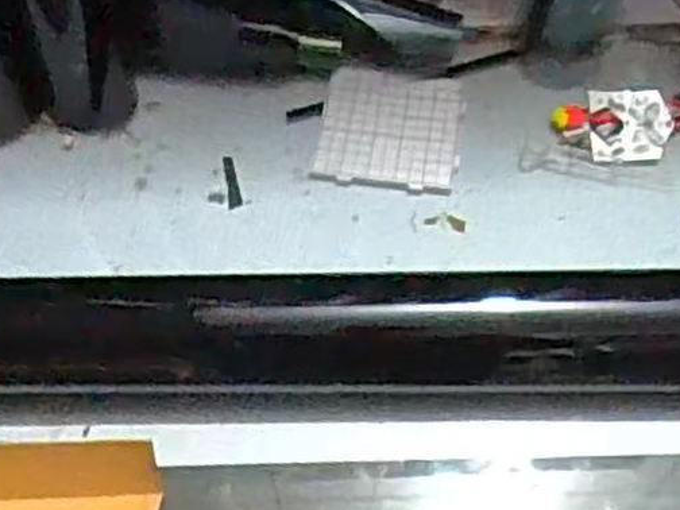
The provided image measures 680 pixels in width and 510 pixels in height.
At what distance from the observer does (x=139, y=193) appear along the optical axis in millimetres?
963

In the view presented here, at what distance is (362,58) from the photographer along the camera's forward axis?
102.4cm

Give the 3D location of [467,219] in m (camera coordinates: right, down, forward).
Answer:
(0.127, -0.036, 0.930)

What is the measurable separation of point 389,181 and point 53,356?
1.269 ft

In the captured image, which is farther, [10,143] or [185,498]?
[10,143]

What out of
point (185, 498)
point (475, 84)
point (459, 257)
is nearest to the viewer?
point (185, 498)

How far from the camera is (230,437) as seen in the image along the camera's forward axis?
2.756 feet

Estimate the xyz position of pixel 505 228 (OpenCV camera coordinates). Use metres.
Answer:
(0.165, -0.026, 0.930)

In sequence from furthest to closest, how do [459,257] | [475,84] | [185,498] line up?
1. [475,84]
2. [459,257]
3. [185,498]

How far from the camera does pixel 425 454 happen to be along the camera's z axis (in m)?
0.801

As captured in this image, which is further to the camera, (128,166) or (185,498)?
(128,166)

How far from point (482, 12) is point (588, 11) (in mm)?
126

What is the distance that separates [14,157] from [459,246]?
473mm

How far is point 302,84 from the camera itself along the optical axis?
1.019m

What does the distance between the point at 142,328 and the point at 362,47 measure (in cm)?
38.2

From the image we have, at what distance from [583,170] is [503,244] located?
4.80 inches

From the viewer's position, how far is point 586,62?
0.986m

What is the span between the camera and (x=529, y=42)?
1042 mm

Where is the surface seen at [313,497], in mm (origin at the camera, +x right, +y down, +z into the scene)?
(-22, 203, 787)

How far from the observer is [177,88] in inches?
39.68

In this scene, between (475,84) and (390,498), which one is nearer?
(390,498)

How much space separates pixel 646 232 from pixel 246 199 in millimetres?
408

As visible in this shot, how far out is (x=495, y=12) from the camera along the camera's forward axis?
3.420ft
